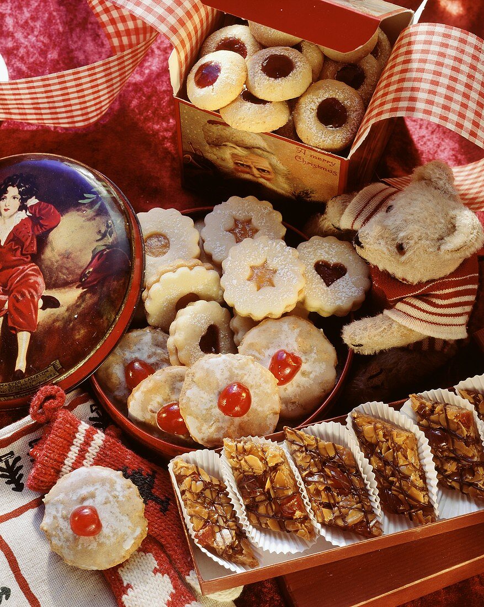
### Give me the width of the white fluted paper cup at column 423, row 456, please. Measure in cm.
4.1 centimetres

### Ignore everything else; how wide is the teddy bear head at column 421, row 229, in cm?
6.9 centimetres

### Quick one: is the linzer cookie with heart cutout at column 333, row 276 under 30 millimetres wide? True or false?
false

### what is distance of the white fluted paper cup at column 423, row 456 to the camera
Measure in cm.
54.7 centimetres

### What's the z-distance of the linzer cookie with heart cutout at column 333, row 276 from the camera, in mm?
645 millimetres

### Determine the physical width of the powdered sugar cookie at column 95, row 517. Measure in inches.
2.6 inches

